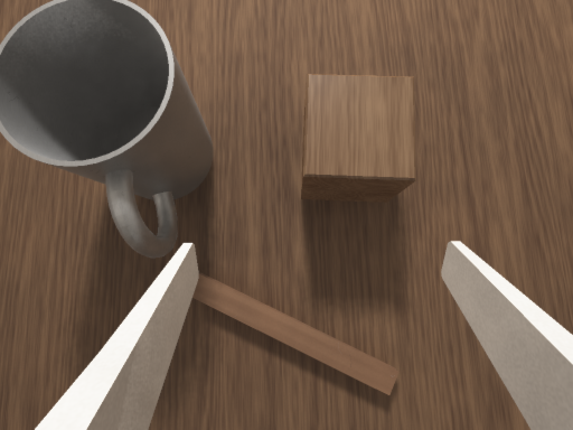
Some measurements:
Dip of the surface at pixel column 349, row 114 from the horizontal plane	0°
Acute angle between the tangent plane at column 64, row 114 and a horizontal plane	86°
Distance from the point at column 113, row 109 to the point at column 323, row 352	0.179 m
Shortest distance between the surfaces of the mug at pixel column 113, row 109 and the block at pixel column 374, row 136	0.052 m
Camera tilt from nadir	10°
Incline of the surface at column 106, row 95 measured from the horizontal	86°
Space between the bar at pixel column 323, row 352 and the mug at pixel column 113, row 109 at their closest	0.019 m
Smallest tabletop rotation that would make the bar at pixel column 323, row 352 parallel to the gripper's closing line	26°
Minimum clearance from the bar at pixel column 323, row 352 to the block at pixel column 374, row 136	0.064 m
